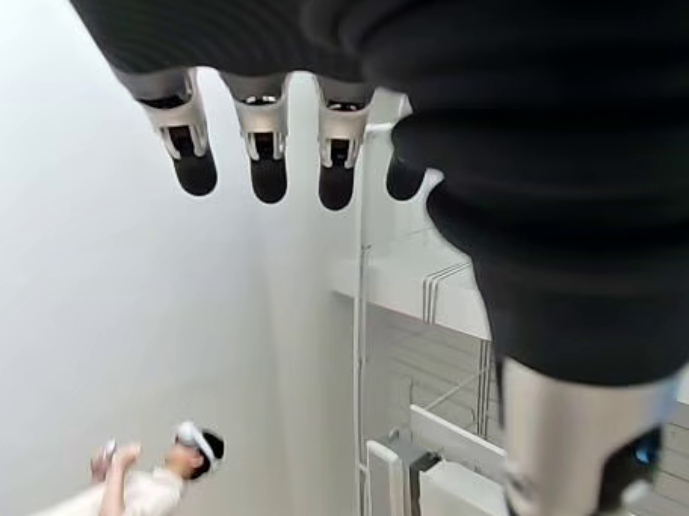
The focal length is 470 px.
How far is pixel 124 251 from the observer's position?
1572 mm

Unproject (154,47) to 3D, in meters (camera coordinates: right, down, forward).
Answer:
(-0.037, -0.041, 0.094)

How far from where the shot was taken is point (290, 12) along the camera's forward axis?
82 millimetres

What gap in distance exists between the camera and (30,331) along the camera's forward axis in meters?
1.480

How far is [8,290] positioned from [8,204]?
26.3 centimetres

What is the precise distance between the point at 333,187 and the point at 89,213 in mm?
1548

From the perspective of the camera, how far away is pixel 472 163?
55mm

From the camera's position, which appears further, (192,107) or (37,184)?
(37,184)

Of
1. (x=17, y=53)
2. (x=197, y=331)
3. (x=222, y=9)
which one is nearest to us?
(x=222, y=9)

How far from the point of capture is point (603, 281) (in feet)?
0.153

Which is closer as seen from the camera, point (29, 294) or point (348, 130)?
point (348, 130)

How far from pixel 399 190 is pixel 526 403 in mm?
114

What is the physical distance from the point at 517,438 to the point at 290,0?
7.4cm

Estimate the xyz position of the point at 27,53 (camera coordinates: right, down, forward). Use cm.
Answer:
(-88.0, -56.6, 132.9)

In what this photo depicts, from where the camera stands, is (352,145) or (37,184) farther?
(37,184)

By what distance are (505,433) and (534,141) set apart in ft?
0.143

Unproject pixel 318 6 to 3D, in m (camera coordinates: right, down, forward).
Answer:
(-0.004, -0.033, 0.064)

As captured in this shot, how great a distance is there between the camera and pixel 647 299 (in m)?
0.048

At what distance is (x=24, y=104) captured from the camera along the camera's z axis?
1.351 meters

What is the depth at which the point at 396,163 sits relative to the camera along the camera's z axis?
15.8 cm

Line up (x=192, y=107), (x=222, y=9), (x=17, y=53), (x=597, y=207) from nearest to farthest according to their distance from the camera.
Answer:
(x=597, y=207) < (x=222, y=9) < (x=192, y=107) < (x=17, y=53)

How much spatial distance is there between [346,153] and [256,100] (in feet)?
0.121

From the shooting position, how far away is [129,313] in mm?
1627
